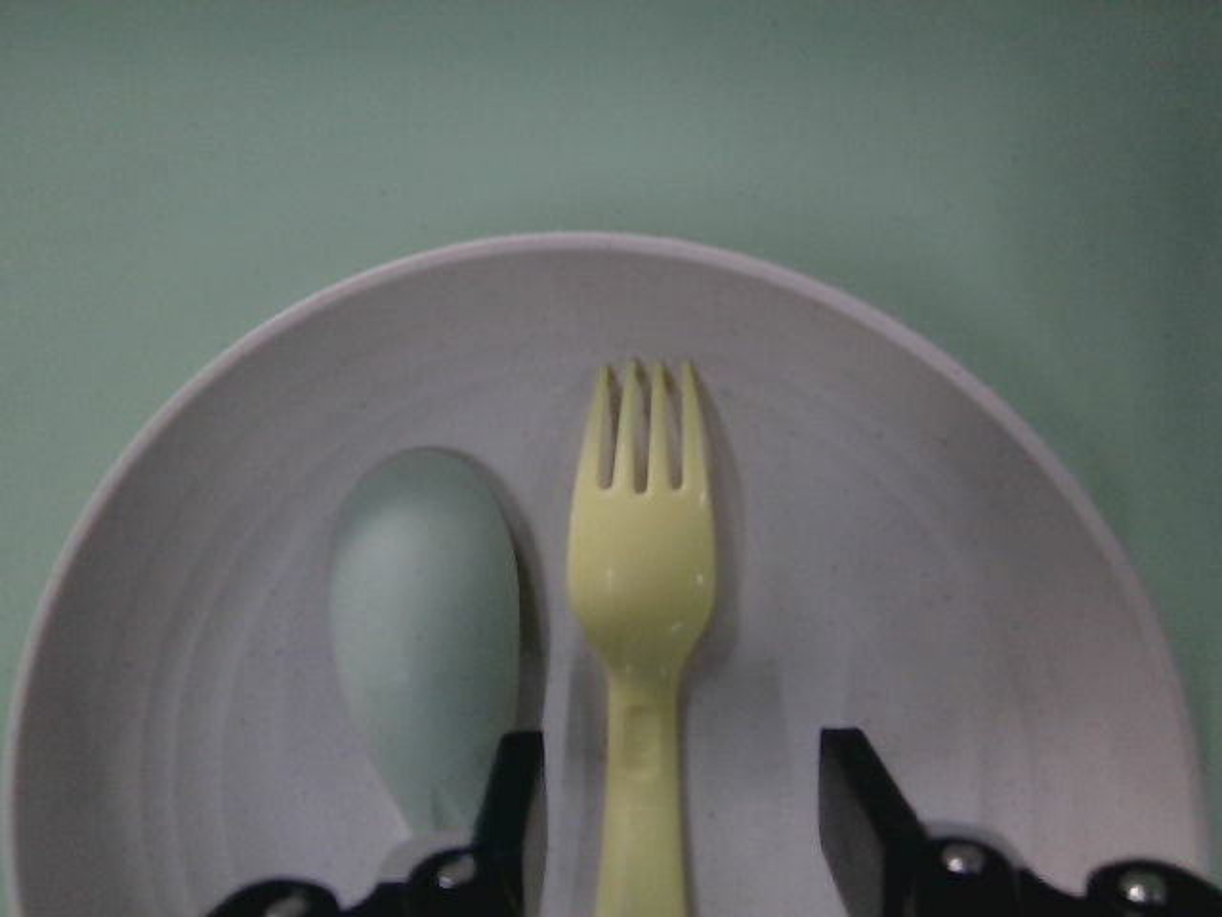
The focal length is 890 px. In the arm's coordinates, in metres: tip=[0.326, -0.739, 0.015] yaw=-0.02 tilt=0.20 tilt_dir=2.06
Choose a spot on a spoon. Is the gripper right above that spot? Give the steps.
Spoon: pixel (424, 610)
Going straight down, the gripper lands at: (680, 780)
Error right in the picture ≈ -0.044 m
Error up in the picture ≈ 0.032 m
Picture right, in the arm's axes = (cos(yaw), sin(yaw)) = (cos(-0.02), sin(-0.02)) = (1.000, -0.020)
Picture up, in the arm's axes = (-sin(yaw), cos(yaw)) = (0.020, 1.000)
Move = error right × picture right + error up × picture up = -0.044 × (1.000, -0.020) + 0.032 × (0.020, 1.000) = (-0.043, 0.033) m
New position = tip + move = (0.326, -0.739) + (-0.043, 0.033) = (0.283, -0.706) m
Length of the move = √((-0.043)² + 0.033²) = 0.054 m
Lined up (within 0.02 m)? 0.054 ≥ 0.02, so no
